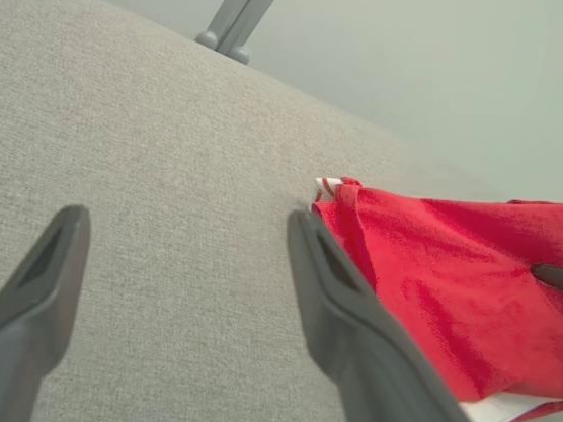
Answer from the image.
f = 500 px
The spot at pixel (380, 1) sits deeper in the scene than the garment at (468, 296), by 512mm.
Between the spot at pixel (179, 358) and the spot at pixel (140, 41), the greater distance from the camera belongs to the spot at pixel (140, 41).
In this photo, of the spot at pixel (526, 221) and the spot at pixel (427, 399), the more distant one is the spot at pixel (526, 221).
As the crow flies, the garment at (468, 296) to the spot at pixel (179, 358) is 233mm.
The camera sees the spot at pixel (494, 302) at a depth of 400mm.
